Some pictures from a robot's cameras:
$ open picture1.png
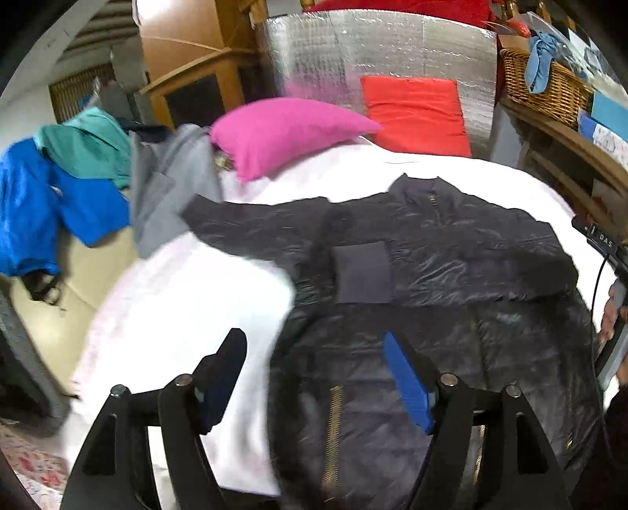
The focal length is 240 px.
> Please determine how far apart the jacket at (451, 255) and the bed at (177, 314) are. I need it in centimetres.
42.7
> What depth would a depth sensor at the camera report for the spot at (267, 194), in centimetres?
58.1
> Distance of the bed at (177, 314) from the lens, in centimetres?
34.7
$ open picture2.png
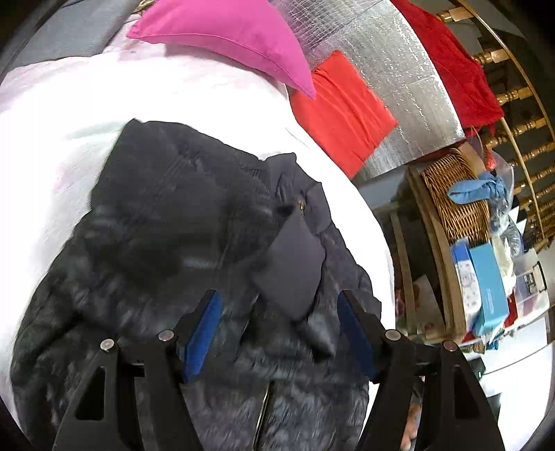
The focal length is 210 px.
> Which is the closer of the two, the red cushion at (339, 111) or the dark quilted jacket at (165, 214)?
dark quilted jacket
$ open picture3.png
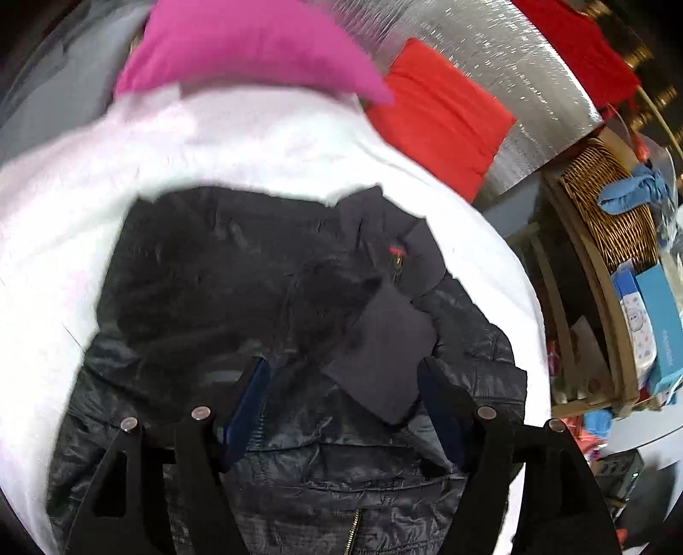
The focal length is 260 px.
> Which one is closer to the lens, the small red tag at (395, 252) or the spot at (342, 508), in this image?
spot at (342, 508)
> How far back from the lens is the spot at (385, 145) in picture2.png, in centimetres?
83.0
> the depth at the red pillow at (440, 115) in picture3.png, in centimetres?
52.9
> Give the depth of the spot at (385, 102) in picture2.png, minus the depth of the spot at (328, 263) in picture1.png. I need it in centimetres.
35.6
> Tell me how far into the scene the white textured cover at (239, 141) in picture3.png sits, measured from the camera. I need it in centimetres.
30.2
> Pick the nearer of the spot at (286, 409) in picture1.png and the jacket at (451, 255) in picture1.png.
spot at (286, 409) in picture1.png
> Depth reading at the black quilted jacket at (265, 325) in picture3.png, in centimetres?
17.9
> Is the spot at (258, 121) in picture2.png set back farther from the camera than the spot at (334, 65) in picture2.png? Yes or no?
no
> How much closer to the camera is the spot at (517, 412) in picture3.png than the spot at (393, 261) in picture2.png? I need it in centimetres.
74.1
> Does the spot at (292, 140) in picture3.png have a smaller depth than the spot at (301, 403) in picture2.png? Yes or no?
no
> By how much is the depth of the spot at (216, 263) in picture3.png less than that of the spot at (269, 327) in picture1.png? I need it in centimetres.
13.1
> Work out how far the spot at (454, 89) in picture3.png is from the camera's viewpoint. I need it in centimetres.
51.0
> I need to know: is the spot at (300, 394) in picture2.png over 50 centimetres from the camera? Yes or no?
no
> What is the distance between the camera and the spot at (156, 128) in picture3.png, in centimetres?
24.4
